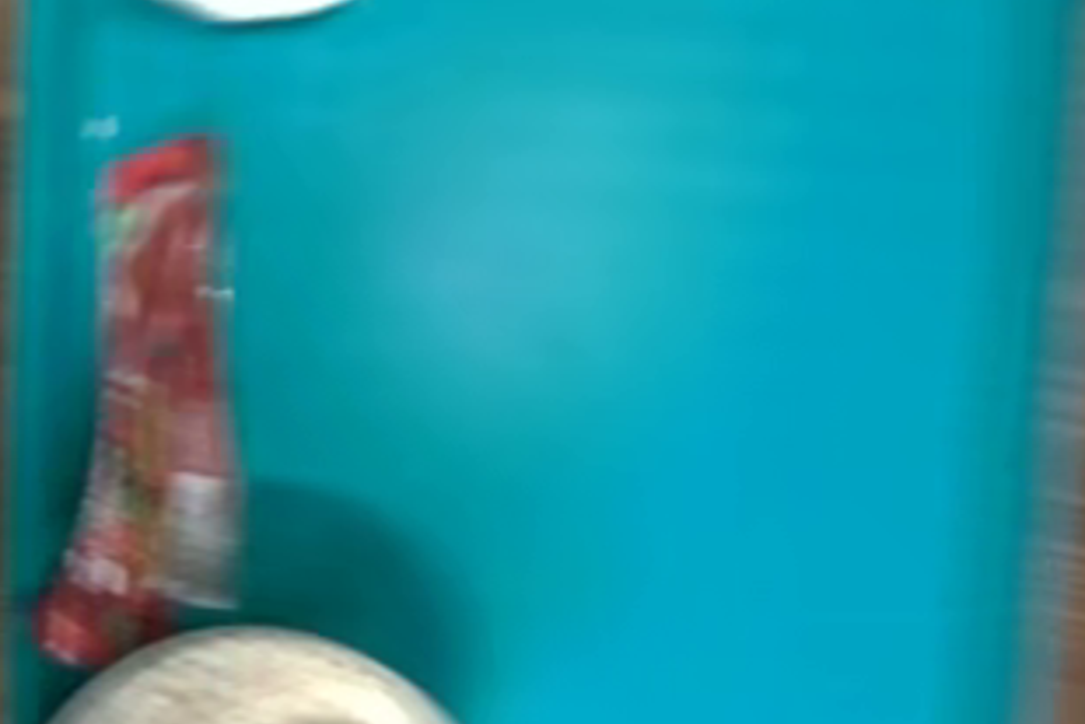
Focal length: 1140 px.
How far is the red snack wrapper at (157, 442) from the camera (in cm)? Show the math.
Physical size ≈ 13.6 cm
Edge pixels: (128, 650), (200, 137)
Size in the image = √((200 - 128)² + (650 - 137)²) = 518 px
Depth = focal length · physical size / size in the image = 1140 · 13.6 / 518 = 29.9 cm
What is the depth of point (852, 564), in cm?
35.3
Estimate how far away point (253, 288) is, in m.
0.32
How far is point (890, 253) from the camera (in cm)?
34.5
